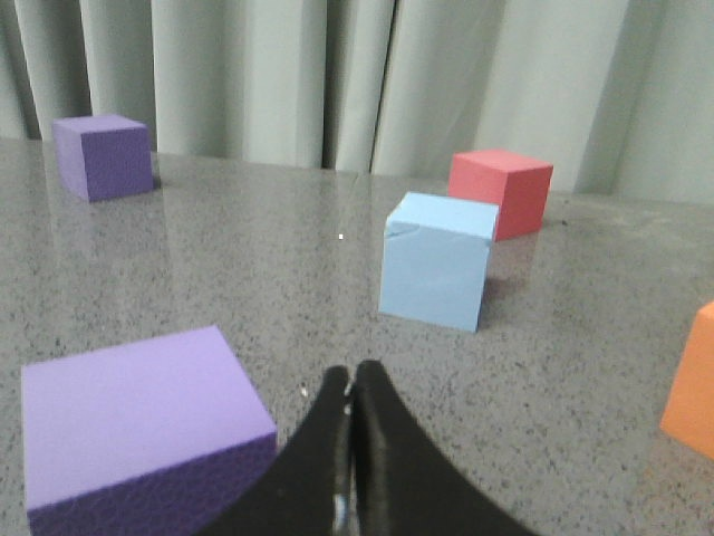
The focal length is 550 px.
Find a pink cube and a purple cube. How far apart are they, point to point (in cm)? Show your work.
Pink cube: at (511, 181), depth ≈ 44.5 cm
Purple cube: at (150, 432), depth ≈ 14.9 cm
Gap across the image ≈ 21.1 cm
Depth gap = 44.5 - 14.9 = 29.6 cm
Total distance = √(gap across the image² + depth gap²) = √(21.1² + 29.6²) = 36.4 cm
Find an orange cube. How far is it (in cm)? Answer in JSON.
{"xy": [687, 419], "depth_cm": 24.6}
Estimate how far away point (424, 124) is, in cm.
61.8
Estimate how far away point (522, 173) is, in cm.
45.1
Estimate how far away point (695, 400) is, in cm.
24.2
